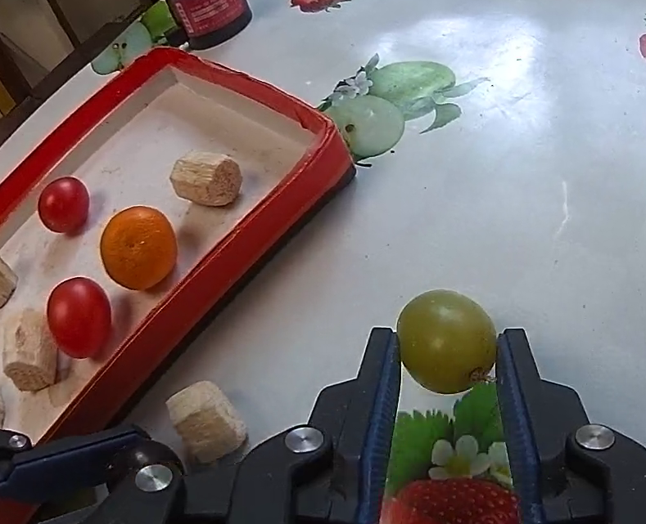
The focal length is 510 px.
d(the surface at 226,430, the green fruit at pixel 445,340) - 0.078 m.
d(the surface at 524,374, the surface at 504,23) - 0.230 m.
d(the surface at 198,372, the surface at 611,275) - 0.154 m.
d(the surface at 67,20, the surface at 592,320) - 2.177 m.
